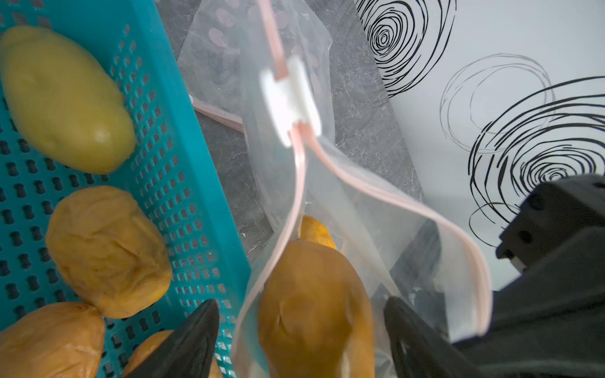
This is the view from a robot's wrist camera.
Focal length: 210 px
Question: How far away is the teal basket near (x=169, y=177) from the hand's fingertips?
Answer: 12.0 cm

